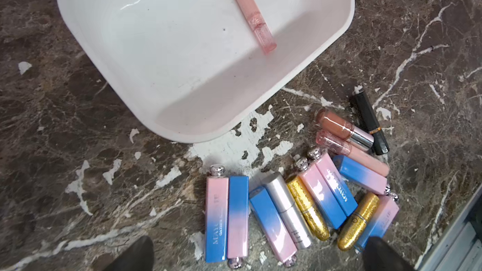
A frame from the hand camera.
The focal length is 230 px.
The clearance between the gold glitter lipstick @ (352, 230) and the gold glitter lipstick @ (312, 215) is 2.0cm.
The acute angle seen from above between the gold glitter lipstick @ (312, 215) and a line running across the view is 57 degrees.
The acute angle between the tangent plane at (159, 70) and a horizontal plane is 1 degree.
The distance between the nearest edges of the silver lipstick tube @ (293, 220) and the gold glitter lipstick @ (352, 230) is 4.4cm.
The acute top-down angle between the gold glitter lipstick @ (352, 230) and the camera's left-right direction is 42 degrees.
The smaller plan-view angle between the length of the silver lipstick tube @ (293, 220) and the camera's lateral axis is 60 degrees.
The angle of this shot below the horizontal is 75 degrees.
